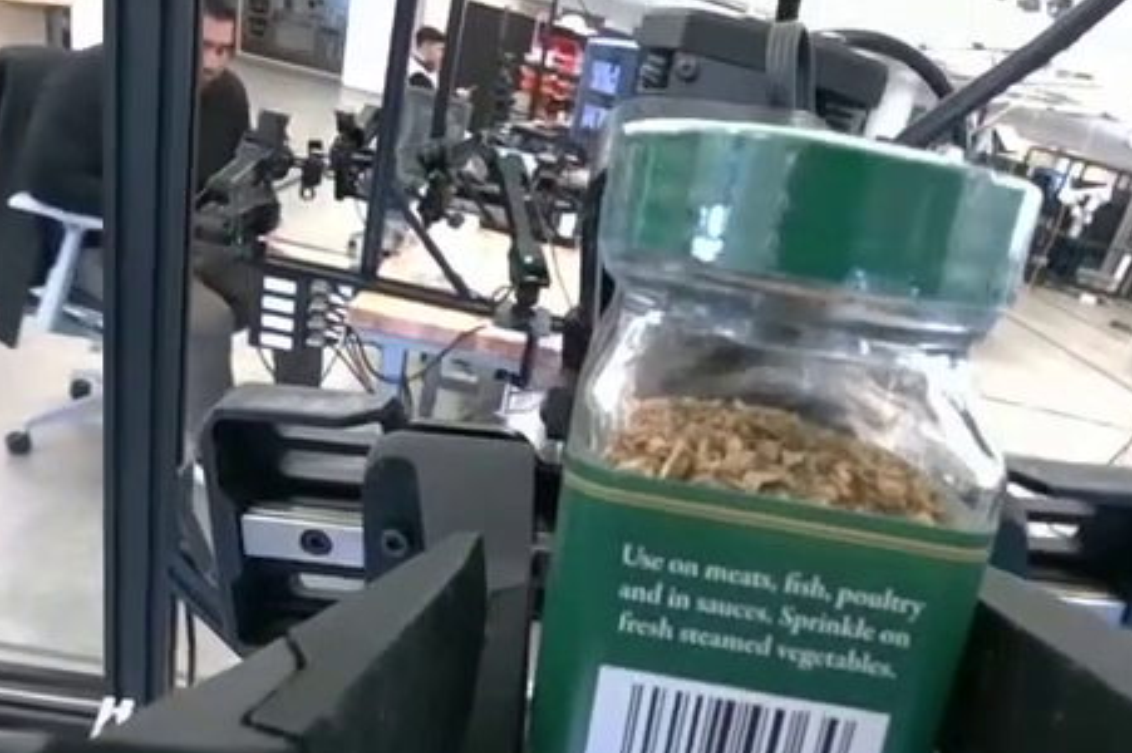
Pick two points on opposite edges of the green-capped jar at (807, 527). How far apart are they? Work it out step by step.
Physical size ≈ 4.0 cm
Opposite edges: (566, 494), (988, 553)
Size in the image = √((988 - 566)² + (553 - 494)²) = 426 px
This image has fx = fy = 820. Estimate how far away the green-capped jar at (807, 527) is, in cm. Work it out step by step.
Depth = focal length · physical size / size in the image = 820 · 4.0 / 426 = 7.7 cm
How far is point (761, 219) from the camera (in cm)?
7.1
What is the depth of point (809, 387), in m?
0.076
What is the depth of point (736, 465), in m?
0.074
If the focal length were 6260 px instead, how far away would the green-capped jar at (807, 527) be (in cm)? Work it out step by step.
Depth = focal length · physical size / size in the image = 6260 · 4.0 / 426 = 58.8 cm
